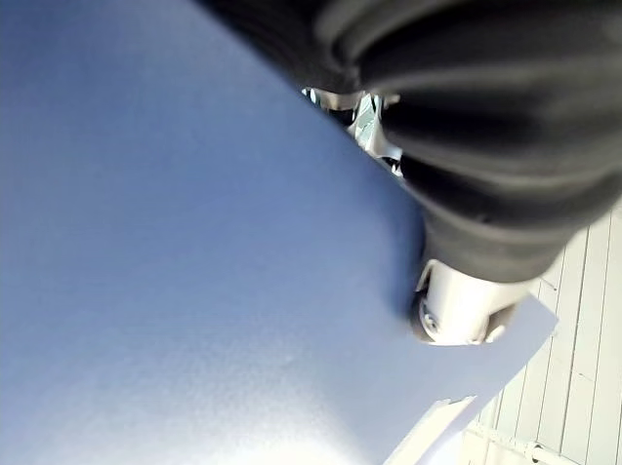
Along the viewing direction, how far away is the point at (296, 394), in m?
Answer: approx. 0.094 metres
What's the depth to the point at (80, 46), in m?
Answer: approx. 0.053 metres
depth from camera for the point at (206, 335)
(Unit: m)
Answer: approx. 0.078 metres
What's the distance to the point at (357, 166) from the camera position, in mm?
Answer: approx. 79 millimetres
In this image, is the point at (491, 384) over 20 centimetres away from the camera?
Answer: no
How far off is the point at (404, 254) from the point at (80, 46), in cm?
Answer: approx. 9.1 centimetres
